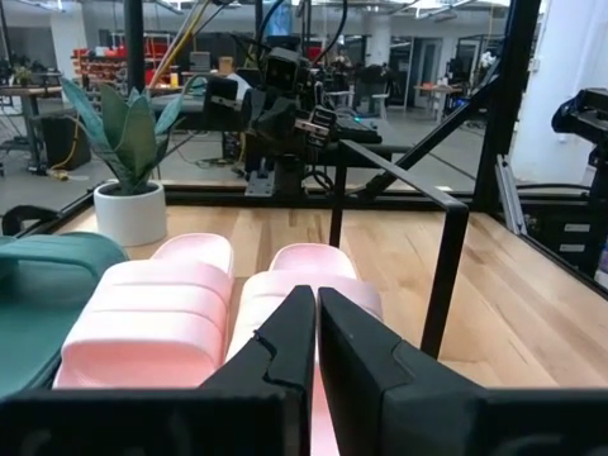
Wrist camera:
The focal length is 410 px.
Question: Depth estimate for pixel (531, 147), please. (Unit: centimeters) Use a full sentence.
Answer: The camera depth at pixel (531, 147) is 388.5 centimeters.

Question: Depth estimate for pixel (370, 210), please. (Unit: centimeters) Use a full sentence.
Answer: The camera depth at pixel (370, 210) is 77.8 centimeters.

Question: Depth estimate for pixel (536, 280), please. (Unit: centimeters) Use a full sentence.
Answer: The camera depth at pixel (536, 280) is 54.4 centimeters.

